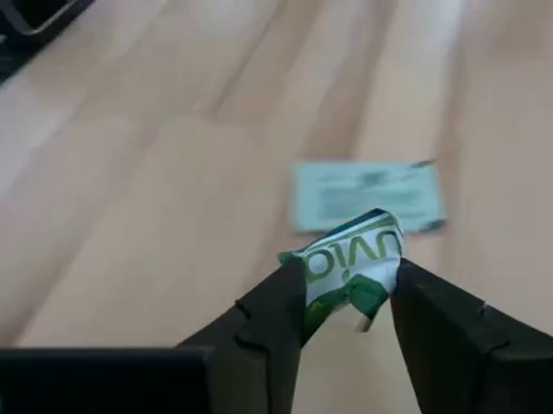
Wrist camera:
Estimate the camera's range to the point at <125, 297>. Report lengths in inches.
It's about 5.5 inches away.
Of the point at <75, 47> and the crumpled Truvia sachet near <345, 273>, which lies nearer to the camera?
The crumpled Truvia sachet near <345, 273>, it seems.
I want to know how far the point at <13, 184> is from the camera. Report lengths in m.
Around 0.169 metres.
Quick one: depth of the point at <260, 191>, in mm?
Somewhere near 163 millimetres.
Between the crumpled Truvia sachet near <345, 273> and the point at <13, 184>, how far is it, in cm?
It's about 15.1 centimetres.
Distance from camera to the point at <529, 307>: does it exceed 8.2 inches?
no
